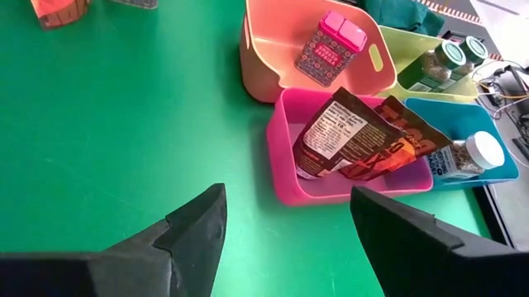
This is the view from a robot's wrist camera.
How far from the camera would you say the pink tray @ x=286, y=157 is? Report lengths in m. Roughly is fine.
0.27
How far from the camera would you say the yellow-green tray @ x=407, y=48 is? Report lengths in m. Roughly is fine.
0.47
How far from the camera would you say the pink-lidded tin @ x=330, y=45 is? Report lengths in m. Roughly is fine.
0.35
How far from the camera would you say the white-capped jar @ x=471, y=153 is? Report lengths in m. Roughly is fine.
0.31
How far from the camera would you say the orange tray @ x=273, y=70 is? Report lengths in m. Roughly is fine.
0.28
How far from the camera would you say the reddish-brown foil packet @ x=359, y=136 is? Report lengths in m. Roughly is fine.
0.27
